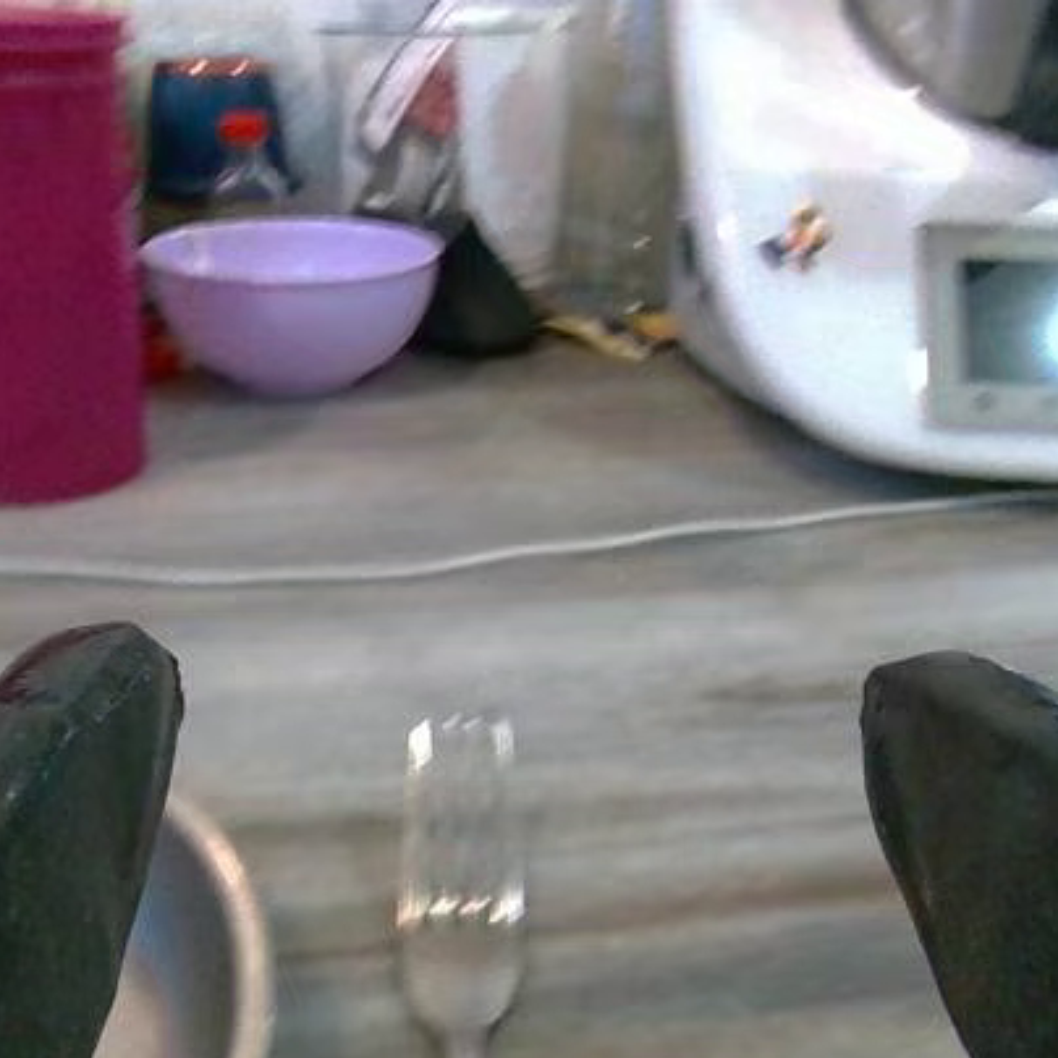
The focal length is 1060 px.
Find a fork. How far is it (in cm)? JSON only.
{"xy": [459, 894], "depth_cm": 22.6}
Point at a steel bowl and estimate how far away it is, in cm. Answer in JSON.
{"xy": [171, 996], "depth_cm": 18.1}
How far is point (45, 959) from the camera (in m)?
0.07
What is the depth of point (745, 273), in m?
0.41
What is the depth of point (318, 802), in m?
0.25
